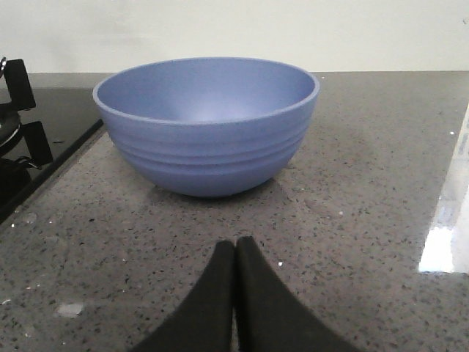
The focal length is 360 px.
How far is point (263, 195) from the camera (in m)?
0.252
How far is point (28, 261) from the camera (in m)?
0.202
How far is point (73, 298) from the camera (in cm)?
17.8
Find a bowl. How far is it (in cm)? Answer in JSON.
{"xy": [207, 126], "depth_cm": 17.8}
